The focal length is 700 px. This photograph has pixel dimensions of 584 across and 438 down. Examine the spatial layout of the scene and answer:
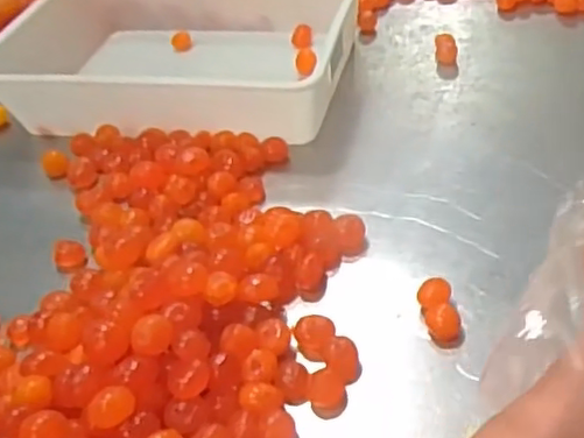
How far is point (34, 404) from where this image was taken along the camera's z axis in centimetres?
57.1

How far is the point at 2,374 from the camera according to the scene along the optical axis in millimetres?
629

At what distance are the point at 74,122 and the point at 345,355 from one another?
19.13 inches

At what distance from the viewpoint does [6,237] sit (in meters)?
0.789

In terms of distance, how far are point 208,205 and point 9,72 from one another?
0.318 metres

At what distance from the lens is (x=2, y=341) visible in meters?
0.662

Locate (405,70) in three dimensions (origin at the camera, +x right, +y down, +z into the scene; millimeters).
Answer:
(152, -192, 910)

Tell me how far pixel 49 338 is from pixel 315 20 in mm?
593

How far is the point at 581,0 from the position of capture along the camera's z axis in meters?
0.953

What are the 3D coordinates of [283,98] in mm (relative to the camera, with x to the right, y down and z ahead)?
(-3, -132, 795)

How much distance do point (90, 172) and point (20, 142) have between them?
13.1 centimetres

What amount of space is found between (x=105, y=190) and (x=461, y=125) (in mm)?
401

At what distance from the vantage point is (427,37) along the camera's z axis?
96.5 cm

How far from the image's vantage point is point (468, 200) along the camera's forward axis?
2.334 feet

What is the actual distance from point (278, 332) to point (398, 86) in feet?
1.346

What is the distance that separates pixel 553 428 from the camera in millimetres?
222

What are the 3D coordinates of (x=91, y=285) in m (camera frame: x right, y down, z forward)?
(-0.181, 0.065, 0.699)

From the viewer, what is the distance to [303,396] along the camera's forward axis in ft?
1.884
